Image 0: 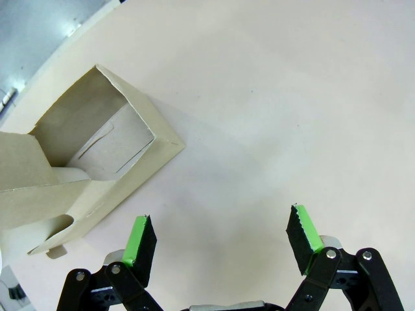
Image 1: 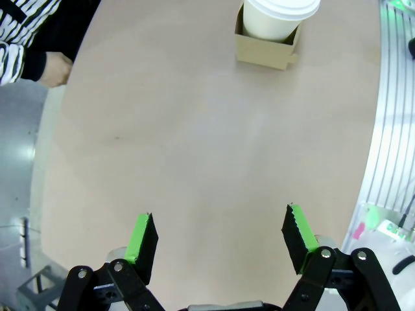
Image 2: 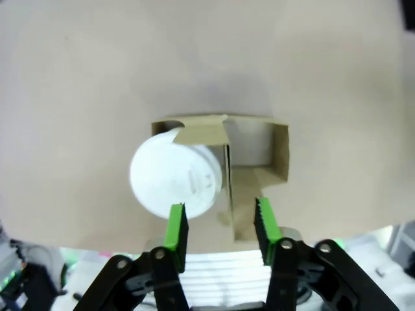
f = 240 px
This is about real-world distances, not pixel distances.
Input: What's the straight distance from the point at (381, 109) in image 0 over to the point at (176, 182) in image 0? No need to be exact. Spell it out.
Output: Twenty-five centimetres
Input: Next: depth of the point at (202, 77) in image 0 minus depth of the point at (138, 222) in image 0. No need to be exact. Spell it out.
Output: Twelve centimetres
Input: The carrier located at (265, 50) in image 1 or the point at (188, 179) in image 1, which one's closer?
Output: The carrier located at (265, 50) in image 1
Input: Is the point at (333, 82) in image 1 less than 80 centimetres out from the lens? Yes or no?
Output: Yes
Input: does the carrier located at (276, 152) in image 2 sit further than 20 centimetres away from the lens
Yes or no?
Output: Yes
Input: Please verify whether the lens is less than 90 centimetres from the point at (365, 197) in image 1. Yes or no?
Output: Yes
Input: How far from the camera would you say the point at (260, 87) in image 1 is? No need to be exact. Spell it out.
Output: Thirty-seven centimetres
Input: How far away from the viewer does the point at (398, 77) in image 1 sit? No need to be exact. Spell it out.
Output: Forty-five centimetres
